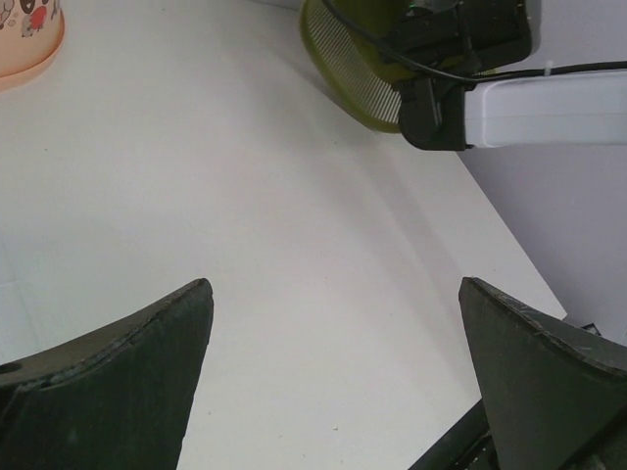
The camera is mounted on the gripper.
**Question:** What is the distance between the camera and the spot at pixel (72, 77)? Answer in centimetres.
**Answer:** 44.9 cm from the camera.

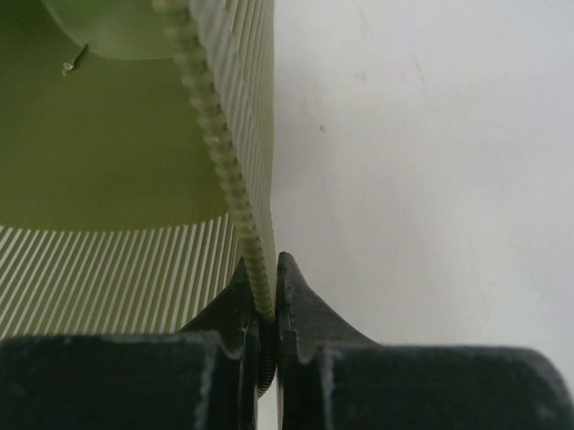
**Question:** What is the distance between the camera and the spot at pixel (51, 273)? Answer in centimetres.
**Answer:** 18.9 cm from the camera.

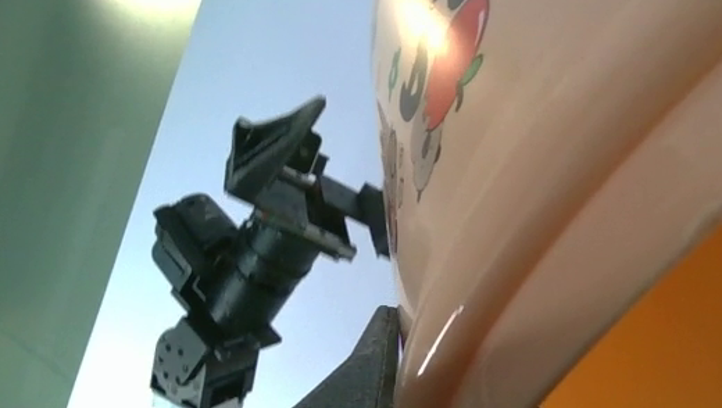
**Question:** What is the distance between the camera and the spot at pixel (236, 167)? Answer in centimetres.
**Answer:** 41.9 cm from the camera.

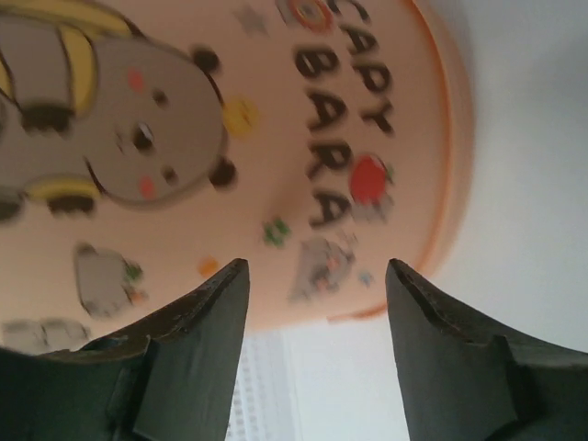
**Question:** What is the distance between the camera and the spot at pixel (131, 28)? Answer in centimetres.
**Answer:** 14.2 cm from the camera.

